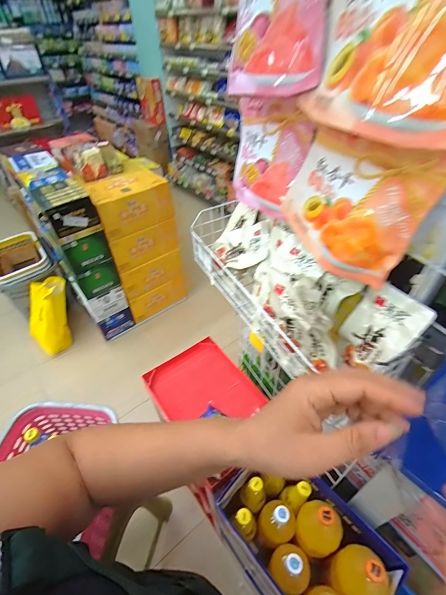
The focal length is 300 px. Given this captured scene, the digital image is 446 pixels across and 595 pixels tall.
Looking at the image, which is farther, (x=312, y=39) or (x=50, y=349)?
(x=50, y=349)

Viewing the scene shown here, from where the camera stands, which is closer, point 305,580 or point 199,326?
point 305,580

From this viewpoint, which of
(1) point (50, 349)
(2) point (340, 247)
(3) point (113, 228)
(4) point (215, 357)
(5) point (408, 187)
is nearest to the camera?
(5) point (408, 187)

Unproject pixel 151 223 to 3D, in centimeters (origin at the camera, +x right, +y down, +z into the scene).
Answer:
(-38.3, -39.8, 158.9)

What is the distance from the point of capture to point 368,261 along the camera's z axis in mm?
310

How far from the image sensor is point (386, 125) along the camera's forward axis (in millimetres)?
222

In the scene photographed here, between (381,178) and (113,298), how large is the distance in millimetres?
1604

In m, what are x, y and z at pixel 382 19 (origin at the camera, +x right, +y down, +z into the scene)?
(0.111, -0.194, 0.207)

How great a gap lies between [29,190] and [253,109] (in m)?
1.500

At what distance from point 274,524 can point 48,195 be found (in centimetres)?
148.5

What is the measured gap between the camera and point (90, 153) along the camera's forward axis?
154.9cm

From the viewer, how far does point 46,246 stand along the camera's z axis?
1.791 metres

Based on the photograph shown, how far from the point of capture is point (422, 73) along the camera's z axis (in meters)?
0.200

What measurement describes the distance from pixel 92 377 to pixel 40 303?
20.67 inches

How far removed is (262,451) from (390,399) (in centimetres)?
9.9

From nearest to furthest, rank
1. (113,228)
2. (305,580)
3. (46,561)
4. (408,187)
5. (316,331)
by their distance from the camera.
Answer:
(46,561) < (408,187) < (316,331) < (305,580) < (113,228)

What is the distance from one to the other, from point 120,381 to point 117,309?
1.464 ft

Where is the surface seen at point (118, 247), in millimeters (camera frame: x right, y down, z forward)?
(-547, -263, 1548)

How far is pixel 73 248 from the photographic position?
1.392 metres

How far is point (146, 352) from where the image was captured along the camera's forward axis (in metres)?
1.864

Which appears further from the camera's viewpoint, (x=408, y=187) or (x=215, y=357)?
(x=215, y=357)

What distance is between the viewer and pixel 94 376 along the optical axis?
1801 millimetres

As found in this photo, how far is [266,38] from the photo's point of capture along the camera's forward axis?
0.983 feet
